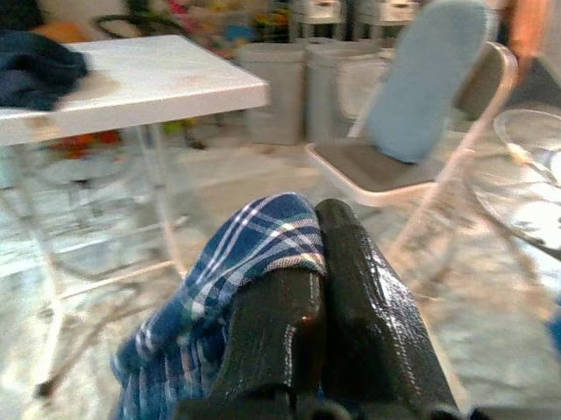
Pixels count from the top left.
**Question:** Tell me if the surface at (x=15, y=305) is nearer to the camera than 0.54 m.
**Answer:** No.

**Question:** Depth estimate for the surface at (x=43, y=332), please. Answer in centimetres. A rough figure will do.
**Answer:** ~106 cm.

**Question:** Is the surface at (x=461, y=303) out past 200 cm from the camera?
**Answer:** No.

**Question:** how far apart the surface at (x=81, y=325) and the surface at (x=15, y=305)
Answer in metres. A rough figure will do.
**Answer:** ~0.26 m.

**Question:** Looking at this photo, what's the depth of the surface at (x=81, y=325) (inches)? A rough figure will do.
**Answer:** ~42 in.

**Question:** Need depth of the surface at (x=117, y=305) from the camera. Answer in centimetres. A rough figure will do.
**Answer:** ~114 cm.

